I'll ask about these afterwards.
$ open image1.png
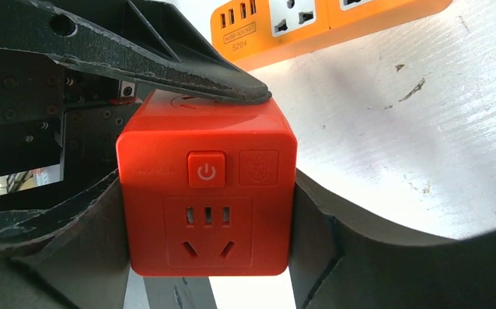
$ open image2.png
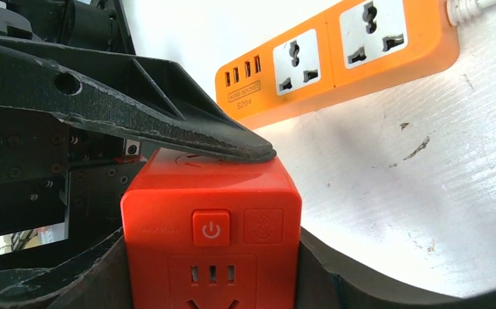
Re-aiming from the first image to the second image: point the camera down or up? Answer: up
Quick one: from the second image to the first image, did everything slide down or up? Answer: up
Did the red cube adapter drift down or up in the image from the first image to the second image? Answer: down
